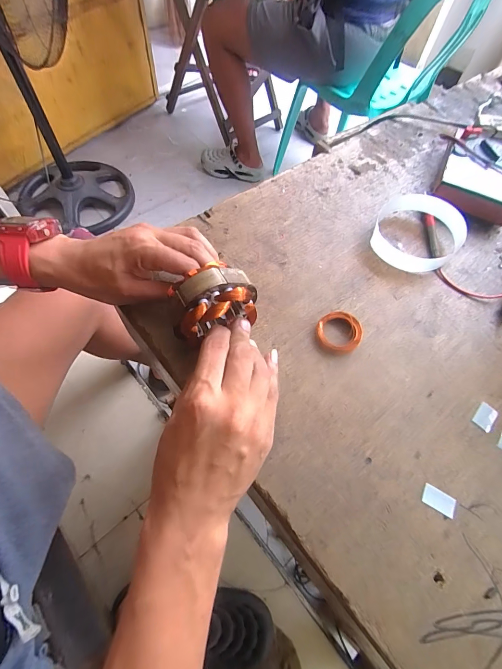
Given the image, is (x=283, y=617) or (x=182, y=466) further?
(x=283, y=617)

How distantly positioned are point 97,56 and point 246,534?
5.966ft

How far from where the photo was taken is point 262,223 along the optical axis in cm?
38.8

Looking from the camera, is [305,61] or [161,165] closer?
[305,61]

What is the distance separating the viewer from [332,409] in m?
0.286

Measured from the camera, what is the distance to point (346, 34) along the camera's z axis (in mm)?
906

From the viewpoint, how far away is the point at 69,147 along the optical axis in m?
1.412

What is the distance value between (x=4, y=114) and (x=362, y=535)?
167.9 centimetres

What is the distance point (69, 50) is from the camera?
4.008 ft

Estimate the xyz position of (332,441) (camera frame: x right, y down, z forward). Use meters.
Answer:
(0.070, 0.091, 0.273)

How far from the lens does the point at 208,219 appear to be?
38.8 cm

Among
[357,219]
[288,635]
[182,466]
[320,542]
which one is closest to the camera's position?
[182,466]

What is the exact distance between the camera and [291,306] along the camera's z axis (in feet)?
1.103

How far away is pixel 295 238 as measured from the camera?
0.381 m

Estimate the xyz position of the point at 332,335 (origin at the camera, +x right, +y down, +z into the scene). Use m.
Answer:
(0.082, 0.001, 0.322)

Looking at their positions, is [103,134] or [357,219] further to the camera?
[103,134]

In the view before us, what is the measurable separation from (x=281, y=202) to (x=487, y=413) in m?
0.320

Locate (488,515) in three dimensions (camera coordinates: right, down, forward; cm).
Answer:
(18.8, 14.3, 25.3)

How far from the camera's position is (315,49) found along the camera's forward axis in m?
0.927

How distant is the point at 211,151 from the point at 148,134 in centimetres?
44.7

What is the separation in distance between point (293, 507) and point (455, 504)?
0.429 feet

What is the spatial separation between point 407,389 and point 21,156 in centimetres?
167.6

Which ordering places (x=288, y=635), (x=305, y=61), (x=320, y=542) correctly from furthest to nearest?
1. (x=305, y=61)
2. (x=288, y=635)
3. (x=320, y=542)
